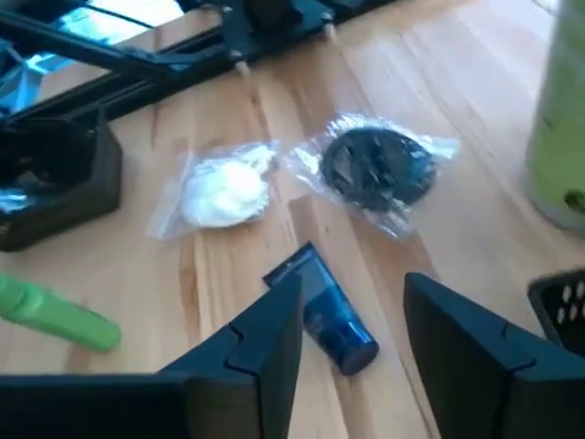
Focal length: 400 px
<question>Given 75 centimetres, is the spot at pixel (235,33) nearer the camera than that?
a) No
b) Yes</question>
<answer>b) Yes</answer>
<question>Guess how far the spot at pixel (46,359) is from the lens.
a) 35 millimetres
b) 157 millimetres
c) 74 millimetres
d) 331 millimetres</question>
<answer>d) 331 millimetres</answer>
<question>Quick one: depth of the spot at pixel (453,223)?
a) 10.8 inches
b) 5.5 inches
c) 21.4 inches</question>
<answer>a) 10.8 inches</answer>
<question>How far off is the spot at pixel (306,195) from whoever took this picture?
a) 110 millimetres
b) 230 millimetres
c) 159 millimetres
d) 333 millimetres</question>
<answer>d) 333 millimetres</answer>
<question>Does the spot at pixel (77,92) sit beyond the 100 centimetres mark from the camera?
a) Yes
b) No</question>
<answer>b) No</answer>
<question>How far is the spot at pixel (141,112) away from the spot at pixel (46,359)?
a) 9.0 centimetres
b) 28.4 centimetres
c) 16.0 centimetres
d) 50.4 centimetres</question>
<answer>b) 28.4 centimetres</answer>
